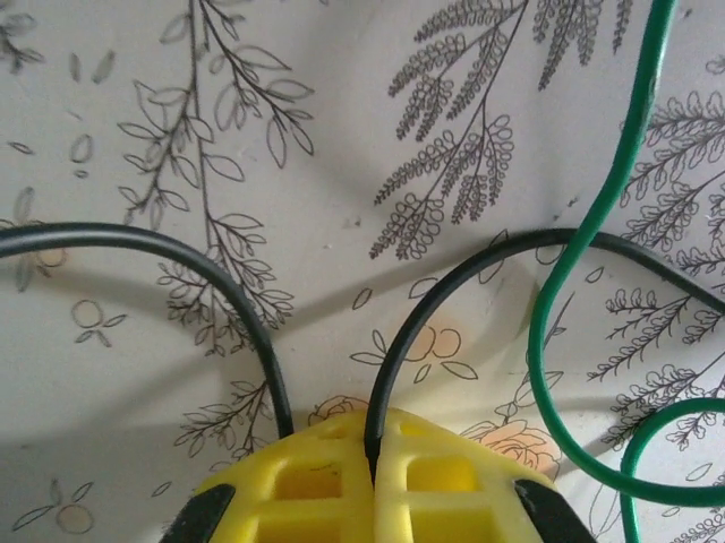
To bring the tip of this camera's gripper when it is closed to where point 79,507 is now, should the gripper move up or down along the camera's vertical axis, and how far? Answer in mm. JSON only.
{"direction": "down", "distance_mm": 19}

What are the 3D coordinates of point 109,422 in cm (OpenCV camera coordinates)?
(-5.4, 3.2, 9.2)

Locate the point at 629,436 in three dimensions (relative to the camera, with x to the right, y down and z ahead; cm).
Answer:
(6.2, 3.9, 10.3)

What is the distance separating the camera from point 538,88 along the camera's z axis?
3.00 inches

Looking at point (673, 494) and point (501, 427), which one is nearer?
point (673, 494)

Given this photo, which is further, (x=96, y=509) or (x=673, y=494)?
(x=96, y=509)

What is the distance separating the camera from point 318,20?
0.231 ft

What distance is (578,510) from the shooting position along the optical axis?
10.9 centimetres

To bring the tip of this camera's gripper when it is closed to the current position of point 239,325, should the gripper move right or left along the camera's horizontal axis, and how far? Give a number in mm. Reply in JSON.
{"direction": "left", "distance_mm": 27}

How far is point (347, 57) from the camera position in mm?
73

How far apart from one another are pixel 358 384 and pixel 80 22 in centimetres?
8.0

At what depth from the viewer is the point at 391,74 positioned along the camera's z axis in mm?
74

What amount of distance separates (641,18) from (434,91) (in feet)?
0.121

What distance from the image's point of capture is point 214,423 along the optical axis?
9.4cm

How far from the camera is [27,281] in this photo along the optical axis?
8.1 centimetres

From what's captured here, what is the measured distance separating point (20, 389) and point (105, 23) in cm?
7.2

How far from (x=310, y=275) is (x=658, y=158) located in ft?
0.226

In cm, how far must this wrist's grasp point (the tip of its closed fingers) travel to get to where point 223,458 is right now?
3.4

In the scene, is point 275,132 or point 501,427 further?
point 501,427

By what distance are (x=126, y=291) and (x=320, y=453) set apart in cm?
4.7

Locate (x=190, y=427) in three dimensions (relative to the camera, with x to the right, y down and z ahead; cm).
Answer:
(-3.7, 3.3, 9.3)

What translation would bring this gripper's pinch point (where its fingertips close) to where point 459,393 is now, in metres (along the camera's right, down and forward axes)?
(0.018, -0.008, 0.002)

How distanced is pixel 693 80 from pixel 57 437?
0.465ft

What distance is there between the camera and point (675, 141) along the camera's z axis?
8.1cm

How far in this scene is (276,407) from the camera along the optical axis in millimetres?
92
